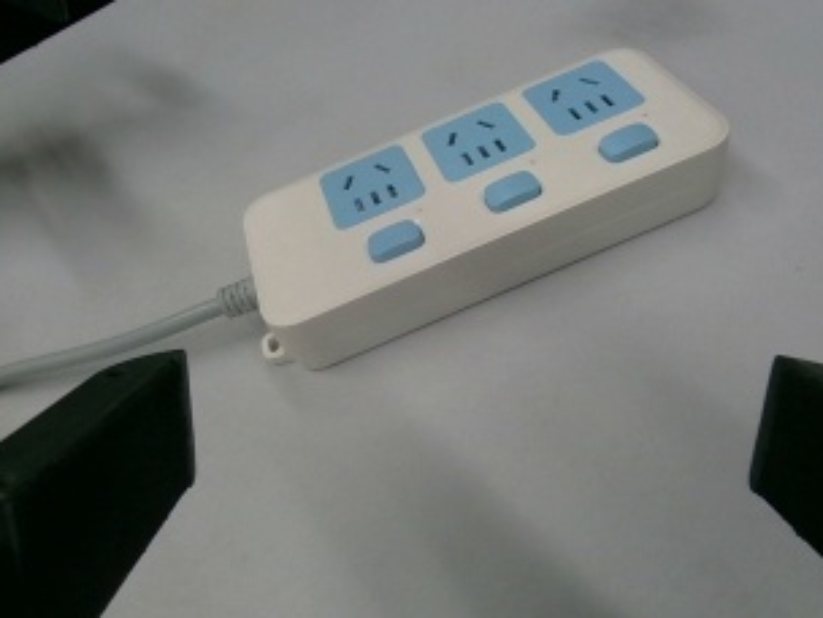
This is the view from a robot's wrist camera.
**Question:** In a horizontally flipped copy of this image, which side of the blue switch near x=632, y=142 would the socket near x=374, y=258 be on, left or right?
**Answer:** Right.

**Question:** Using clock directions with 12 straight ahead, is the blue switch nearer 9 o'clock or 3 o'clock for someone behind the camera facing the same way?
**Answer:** 3 o'clock.

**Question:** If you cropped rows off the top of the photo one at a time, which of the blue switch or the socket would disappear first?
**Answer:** The blue switch.

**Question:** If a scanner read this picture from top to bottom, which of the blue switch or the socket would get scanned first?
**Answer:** The blue switch.

